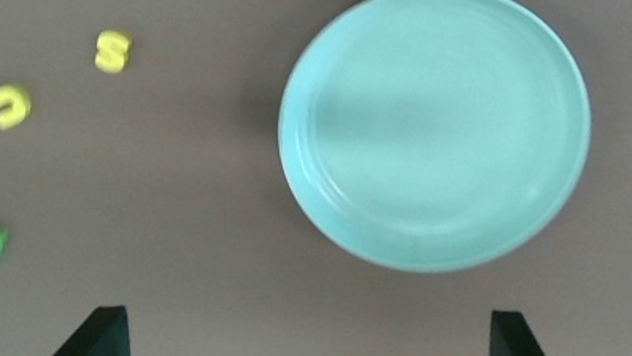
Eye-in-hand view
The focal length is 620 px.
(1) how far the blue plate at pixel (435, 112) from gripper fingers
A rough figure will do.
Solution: Around 26 cm.
